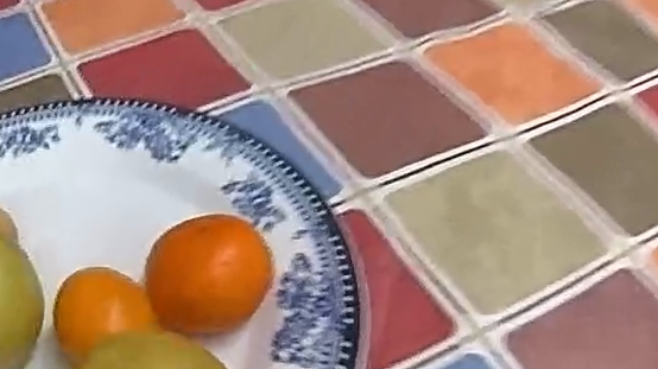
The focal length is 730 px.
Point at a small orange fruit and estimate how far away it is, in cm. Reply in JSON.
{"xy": [97, 301], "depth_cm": 22.0}
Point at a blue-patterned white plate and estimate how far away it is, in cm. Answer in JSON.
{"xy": [92, 178], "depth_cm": 29.2}
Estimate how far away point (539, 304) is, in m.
0.24
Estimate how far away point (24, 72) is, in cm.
35.7
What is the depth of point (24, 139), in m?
0.30
